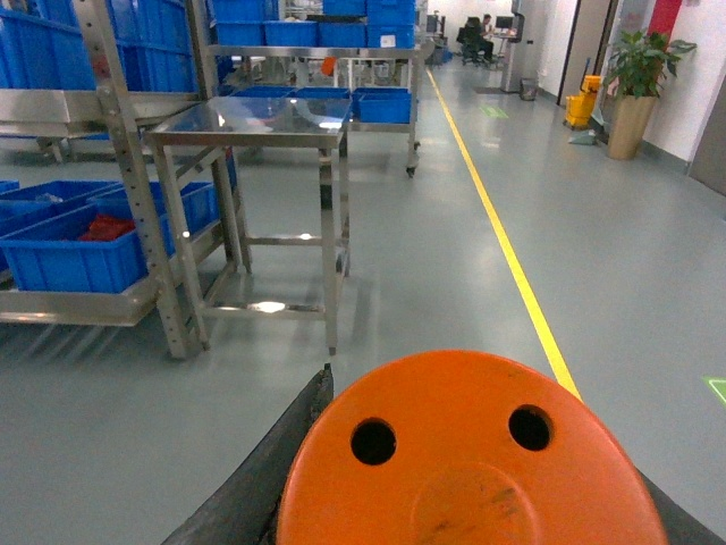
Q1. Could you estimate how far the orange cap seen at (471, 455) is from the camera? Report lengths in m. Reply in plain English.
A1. Close to 0.073 m.

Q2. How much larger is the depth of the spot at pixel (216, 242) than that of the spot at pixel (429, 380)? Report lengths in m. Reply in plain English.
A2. Just about 1.960 m.

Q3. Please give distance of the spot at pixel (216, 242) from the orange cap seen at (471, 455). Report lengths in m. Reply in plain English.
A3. They're about 2.093 m apart.

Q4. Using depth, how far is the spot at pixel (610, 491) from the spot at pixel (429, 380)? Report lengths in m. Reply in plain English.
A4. My estimate is 0.032 m.

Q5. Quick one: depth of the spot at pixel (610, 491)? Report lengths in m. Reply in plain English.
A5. I'd say 0.069 m.

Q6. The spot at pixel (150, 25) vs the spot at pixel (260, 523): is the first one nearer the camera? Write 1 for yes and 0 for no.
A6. 0

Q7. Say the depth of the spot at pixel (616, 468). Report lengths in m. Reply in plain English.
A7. Around 0.070 m.

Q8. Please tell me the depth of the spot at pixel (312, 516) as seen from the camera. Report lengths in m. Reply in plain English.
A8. That's 0.070 m.

